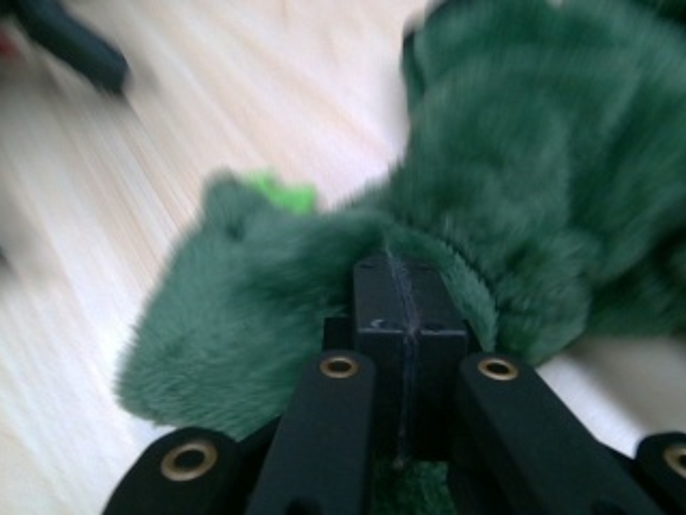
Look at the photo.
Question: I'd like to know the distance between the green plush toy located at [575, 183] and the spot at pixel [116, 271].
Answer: 14.5 centimeters

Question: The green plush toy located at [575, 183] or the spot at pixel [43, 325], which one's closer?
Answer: the green plush toy located at [575, 183]

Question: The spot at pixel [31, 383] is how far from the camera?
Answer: 14.6 centimeters

